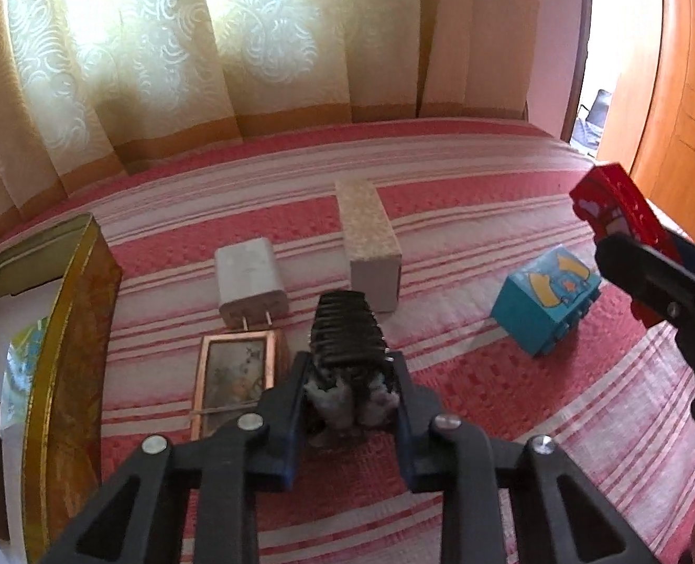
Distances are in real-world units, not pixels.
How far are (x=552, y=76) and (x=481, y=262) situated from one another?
2.089 feet

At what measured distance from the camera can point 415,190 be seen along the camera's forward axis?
0.893ft

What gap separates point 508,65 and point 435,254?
0.440 metres

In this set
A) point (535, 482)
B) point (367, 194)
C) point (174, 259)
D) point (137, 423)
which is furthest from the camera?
point (174, 259)

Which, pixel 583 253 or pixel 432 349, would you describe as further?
pixel 583 253

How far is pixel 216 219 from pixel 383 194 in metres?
0.142

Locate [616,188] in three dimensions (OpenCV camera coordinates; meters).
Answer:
(0.101, -0.035, 0.085)

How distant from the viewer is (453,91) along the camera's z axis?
410 millimetres

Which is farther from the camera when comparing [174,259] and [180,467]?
[174,259]

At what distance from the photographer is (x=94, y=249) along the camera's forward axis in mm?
160

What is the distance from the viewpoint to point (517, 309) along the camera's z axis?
5.97 inches

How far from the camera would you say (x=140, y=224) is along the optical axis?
24.5 cm

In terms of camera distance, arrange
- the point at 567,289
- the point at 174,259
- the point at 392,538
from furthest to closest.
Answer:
the point at 174,259
the point at 567,289
the point at 392,538

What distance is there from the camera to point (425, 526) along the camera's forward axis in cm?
9.7

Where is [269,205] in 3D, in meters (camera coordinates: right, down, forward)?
(-0.065, -0.064, 0.257)

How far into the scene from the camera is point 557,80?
50.2 centimetres

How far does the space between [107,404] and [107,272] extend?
92 millimetres

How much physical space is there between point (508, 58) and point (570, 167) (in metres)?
0.214

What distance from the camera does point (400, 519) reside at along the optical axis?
0.327 ft

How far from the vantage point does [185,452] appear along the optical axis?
6.7 centimetres

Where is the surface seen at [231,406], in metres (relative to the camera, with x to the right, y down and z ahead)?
(-0.047, 0.051, 0.118)

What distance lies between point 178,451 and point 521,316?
0.161m

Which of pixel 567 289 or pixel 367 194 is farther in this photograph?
pixel 367 194
